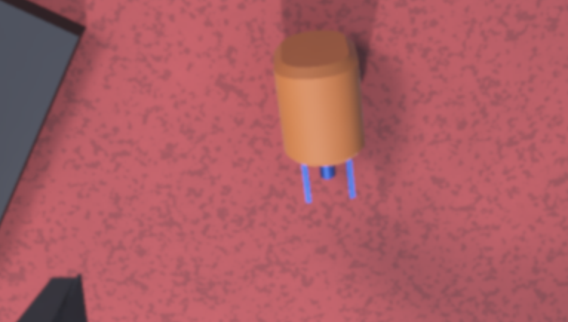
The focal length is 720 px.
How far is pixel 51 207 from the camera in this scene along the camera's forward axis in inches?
9.47

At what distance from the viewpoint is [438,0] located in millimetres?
207

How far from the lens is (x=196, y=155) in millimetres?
231

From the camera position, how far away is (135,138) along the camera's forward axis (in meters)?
0.229

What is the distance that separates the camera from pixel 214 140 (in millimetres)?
229

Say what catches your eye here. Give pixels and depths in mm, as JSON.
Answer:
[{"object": "plug", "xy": [319, 103], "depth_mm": 186}]

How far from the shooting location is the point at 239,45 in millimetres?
214

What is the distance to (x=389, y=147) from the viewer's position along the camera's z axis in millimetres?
230
